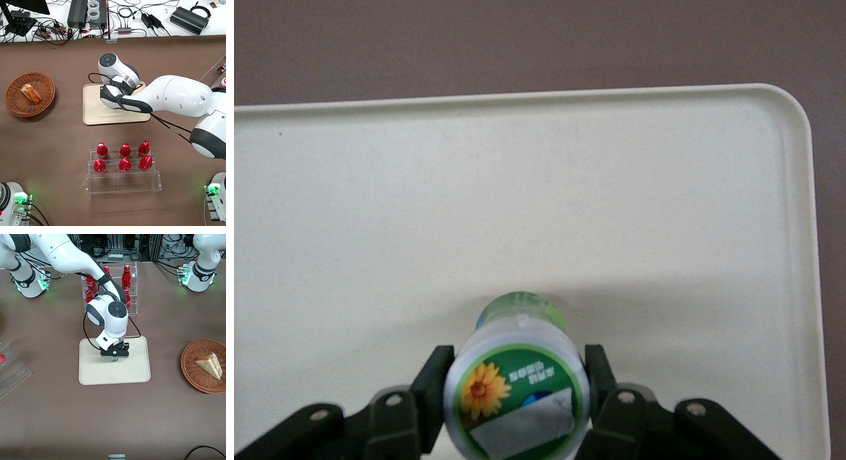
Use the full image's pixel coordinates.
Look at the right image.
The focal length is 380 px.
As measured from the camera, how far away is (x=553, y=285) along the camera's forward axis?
24.0 centimetres

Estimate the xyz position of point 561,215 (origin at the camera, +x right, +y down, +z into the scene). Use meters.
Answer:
(0.013, -0.009, 0.240)

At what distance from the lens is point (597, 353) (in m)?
0.133

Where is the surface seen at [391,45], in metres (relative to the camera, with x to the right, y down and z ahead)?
(-0.093, -0.115, 0.236)

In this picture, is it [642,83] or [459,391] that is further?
[642,83]

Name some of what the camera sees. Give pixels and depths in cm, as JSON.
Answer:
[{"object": "gum", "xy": [517, 392], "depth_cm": 12.9}, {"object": "tray", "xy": [667, 238], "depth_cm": 24.4}]

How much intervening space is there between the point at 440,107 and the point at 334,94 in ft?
0.218

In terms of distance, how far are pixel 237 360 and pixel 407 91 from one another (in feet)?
0.637

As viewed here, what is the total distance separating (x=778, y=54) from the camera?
9.88 inches

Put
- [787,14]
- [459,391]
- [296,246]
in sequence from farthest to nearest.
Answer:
[787,14], [296,246], [459,391]

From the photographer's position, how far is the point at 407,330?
9.24 inches

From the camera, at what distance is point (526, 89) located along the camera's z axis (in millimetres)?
241

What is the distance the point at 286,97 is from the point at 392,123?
0.220ft

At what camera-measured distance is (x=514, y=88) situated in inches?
9.47

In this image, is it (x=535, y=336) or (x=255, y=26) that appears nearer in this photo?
(x=535, y=336)

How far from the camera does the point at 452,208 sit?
0.776 ft

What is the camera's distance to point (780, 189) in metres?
0.248

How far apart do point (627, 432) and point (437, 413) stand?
2.59 inches
